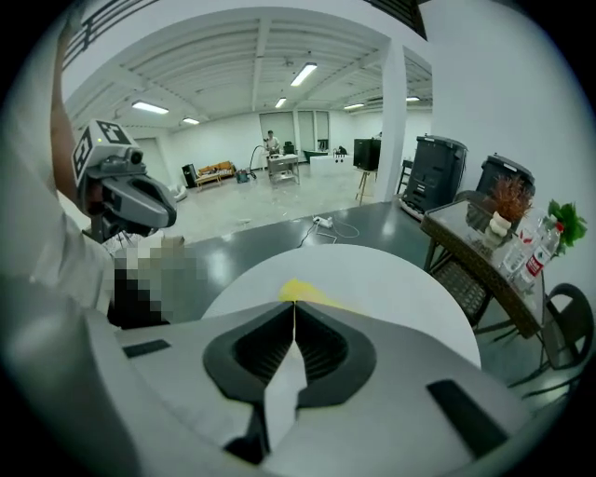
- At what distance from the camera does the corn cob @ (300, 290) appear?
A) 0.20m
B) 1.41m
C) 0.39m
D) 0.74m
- A
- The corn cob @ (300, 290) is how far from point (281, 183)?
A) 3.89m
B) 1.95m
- A
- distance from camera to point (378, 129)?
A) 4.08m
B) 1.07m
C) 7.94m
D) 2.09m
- A
